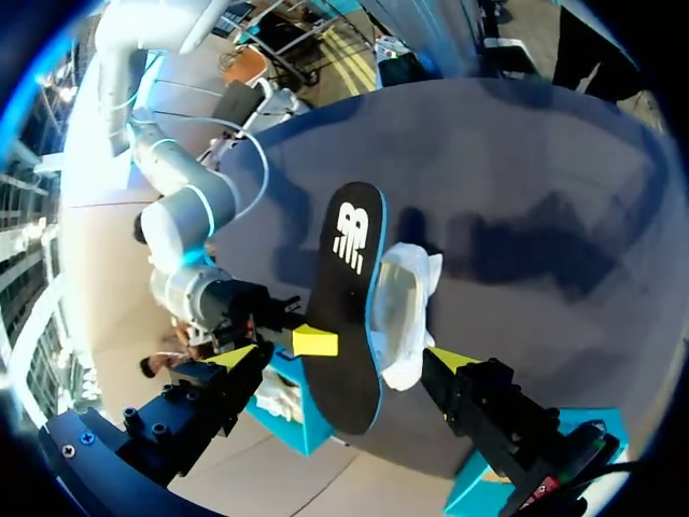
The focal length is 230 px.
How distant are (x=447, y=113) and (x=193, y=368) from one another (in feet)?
1.617

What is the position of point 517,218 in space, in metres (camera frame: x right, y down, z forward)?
(0.292, -0.076, 0.293)

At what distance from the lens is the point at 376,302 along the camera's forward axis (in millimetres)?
363

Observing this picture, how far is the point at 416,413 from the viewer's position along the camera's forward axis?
42.7 cm

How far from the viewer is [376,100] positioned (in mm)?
410

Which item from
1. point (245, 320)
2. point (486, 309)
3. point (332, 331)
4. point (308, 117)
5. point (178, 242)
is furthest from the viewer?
point (308, 117)

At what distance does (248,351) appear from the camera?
3.75 inches

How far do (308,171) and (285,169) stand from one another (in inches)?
3.59

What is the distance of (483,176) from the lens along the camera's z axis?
1.042 ft

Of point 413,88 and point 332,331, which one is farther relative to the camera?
point 413,88

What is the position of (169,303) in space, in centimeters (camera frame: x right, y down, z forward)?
(-27.2, 6.2, 27.9)

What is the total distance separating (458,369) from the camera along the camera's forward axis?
69mm

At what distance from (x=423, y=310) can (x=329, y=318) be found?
19.2cm

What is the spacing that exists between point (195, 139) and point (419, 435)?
236.8cm

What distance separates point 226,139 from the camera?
1250mm

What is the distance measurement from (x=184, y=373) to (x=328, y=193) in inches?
19.29

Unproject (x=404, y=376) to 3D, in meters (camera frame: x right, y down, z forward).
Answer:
(0.114, 0.209, 0.377)

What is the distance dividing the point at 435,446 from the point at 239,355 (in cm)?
58.7

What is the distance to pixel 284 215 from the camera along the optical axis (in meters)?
0.598

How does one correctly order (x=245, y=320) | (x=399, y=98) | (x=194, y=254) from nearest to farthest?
1. (x=245, y=320)
2. (x=194, y=254)
3. (x=399, y=98)

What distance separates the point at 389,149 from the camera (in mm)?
412

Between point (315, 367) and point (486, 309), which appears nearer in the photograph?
point (315, 367)

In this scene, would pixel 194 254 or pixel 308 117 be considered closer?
pixel 194 254
